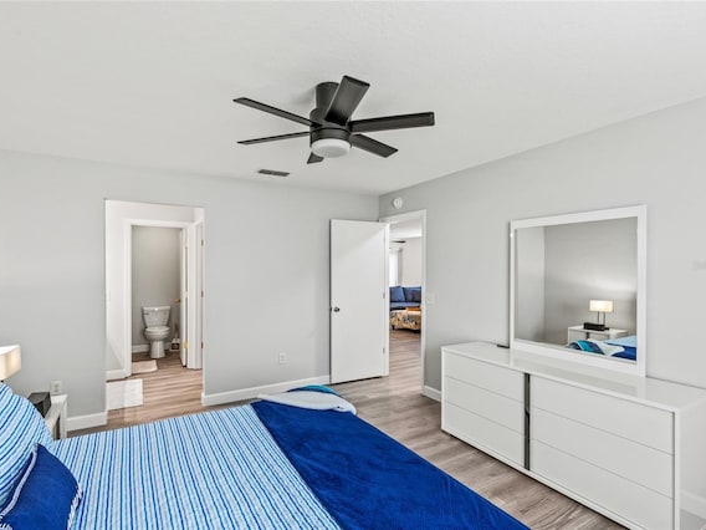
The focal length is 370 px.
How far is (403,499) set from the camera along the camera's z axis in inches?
57.3

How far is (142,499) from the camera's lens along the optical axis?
1.46 meters

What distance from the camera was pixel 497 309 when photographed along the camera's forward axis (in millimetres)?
3571

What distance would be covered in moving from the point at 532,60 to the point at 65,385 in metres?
4.31

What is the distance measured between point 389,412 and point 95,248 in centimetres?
329

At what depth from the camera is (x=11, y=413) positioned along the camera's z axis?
158cm

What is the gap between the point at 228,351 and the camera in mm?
4084

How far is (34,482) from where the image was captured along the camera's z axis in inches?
49.9

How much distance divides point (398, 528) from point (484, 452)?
80.8 inches

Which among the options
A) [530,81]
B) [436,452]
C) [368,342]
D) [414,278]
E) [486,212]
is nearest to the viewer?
[530,81]

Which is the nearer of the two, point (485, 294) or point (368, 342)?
point (485, 294)

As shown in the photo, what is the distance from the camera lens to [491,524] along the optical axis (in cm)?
134

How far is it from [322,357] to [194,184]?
100 inches

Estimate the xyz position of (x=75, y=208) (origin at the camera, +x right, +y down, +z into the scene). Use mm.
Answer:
(-2551, -518, 3344)

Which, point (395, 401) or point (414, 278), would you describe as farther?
point (414, 278)

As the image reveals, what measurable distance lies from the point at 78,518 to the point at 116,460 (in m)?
0.45

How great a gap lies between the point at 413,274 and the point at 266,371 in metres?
7.49

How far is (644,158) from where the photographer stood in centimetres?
255

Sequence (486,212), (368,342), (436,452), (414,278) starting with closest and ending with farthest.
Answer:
(436,452) < (486,212) < (368,342) < (414,278)

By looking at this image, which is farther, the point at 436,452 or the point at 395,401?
the point at 395,401

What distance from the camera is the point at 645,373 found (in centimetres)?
252

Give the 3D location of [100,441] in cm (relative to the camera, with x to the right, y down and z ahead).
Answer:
(-136, 95, 197)

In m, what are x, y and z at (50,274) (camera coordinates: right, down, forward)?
(-2.70, 0.08, 3.24)
